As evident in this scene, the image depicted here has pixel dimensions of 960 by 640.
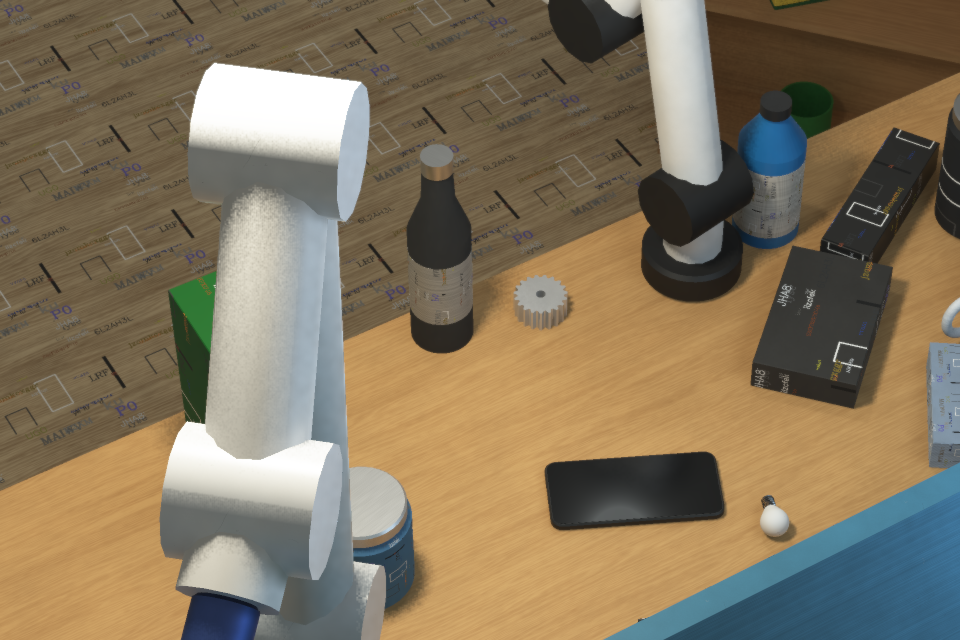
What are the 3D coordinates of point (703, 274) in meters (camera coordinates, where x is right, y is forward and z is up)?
(0.214, 2.655, 0.044)

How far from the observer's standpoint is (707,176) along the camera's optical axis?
2592mm

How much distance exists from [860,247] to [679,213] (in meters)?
0.198

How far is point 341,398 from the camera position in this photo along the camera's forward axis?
203.2 centimetres

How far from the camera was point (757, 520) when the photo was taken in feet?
8.178

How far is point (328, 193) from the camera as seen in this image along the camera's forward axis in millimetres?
1838

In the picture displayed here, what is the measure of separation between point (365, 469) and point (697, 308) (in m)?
0.434

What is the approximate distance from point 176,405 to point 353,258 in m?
0.365

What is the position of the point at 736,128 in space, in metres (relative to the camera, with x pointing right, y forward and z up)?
(0.385, 4.154, 0.287)

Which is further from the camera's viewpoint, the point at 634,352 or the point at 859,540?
the point at 634,352

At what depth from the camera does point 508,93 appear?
4.232 m

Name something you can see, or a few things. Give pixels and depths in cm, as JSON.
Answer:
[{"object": "gear", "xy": [540, 302], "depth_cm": 264.8}, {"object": "box", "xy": [882, 197], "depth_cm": 271.9}]

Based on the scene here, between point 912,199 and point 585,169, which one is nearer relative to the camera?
point 912,199

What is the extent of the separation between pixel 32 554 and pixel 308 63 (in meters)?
1.913

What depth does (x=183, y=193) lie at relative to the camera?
409.1 centimetres

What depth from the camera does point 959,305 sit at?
8.476ft

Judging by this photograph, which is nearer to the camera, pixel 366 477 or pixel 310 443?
pixel 310 443

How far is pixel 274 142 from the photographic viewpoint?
1.833 m
